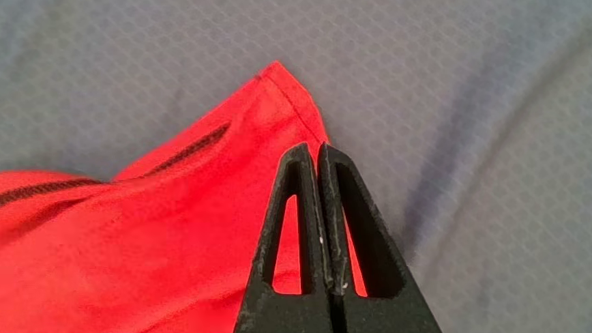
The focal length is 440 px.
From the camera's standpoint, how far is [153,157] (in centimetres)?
22.0

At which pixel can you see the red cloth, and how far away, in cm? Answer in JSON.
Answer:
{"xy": [77, 271], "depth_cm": 18.3}

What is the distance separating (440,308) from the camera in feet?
0.731

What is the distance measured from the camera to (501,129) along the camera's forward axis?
0.757 ft

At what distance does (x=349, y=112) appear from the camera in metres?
0.233

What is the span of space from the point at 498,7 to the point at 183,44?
173 millimetres

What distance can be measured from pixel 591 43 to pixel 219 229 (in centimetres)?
22.2

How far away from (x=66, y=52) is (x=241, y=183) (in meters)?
0.118

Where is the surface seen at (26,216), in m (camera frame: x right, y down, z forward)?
(-0.118, 0.022, 0.186)

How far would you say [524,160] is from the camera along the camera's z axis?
233 millimetres

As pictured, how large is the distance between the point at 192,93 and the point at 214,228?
7.6cm

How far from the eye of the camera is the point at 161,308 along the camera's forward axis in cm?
18.0

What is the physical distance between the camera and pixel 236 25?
0.235 meters

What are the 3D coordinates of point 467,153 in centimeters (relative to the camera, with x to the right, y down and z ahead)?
(8.7, -0.6, 22.8)

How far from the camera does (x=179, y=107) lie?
0.752 feet
